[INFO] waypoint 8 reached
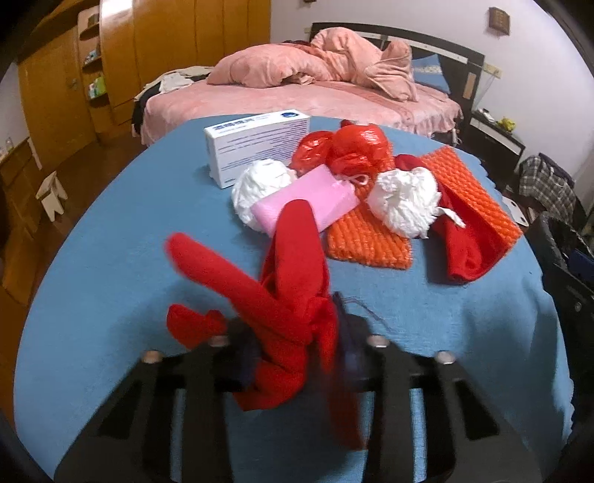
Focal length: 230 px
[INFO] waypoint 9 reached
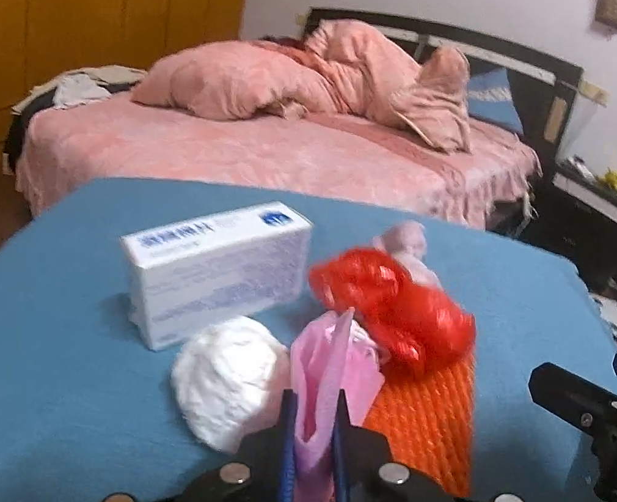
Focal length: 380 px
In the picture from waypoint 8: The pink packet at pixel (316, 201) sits 0.150 m from the camera.
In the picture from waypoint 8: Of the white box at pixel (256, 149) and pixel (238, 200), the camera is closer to pixel (238, 200).
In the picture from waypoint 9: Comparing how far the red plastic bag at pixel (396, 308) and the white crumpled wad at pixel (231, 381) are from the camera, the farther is the red plastic bag.
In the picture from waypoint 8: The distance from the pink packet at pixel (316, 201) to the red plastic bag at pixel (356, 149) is 0.057 m.
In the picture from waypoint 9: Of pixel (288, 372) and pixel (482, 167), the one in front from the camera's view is pixel (288, 372).
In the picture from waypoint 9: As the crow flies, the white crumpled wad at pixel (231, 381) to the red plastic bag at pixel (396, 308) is 0.083 m.
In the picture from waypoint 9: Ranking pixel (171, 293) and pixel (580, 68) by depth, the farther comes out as pixel (580, 68).
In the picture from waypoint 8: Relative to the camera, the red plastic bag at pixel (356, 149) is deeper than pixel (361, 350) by 0.087 m.
